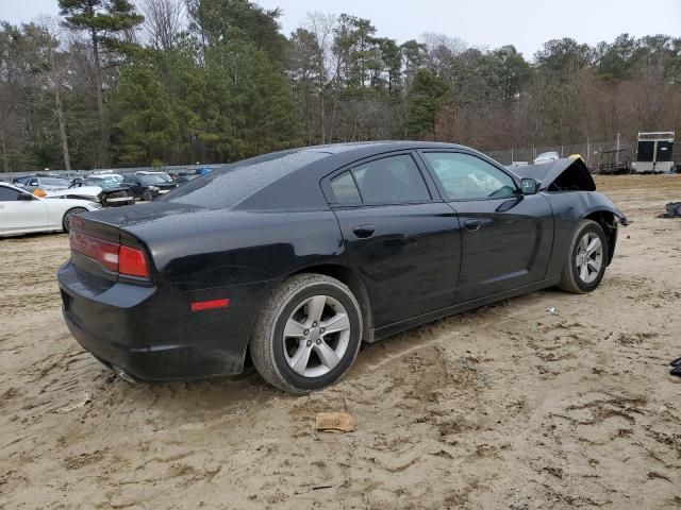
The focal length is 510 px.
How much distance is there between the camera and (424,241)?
3393mm

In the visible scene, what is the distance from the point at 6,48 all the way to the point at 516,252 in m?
54.4

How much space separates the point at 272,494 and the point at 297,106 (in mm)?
52331

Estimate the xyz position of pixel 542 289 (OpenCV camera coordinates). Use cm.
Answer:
(194, 33, 494)

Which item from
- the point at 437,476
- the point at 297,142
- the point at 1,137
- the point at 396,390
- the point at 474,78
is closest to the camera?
the point at 437,476

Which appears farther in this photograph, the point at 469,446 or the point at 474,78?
the point at 474,78

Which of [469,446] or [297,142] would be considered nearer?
[469,446]

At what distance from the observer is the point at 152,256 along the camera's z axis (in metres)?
2.50

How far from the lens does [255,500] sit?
2158 millimetres

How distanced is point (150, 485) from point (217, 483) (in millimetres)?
300

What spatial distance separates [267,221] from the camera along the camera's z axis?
2848 mm

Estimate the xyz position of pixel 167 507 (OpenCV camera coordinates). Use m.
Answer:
(-0.72, 1.05, 2.13)

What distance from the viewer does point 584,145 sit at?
39.2 meters

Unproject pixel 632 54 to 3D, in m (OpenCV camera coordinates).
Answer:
(36.37, -24.97, 63.88)

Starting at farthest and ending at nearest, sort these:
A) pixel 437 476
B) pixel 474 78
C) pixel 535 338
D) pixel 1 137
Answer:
pixel 474 78, pixel 1 137, pixel 535 338, pixel 437 476

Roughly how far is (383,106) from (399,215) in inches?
2284

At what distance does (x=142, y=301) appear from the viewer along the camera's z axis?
98.0 inches

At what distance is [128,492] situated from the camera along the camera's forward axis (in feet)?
7.32

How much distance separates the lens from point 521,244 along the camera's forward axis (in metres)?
4.08

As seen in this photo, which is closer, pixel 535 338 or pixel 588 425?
pixel 588 425

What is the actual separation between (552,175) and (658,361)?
1.97 m

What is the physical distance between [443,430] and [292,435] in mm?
773

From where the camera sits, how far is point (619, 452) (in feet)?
7.87
